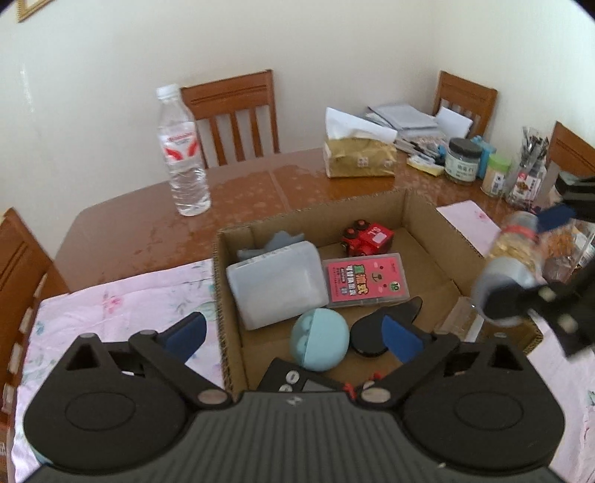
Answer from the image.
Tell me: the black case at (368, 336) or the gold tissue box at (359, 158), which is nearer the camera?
The black case.
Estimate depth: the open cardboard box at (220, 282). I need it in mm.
239 millimetres.
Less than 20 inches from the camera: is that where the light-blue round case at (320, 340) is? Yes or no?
Yes.
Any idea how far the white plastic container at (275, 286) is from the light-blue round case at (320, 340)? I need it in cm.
6.2 centimetres.
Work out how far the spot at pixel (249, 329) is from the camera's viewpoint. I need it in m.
0.249 metres.
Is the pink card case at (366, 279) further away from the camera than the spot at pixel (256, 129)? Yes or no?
No.
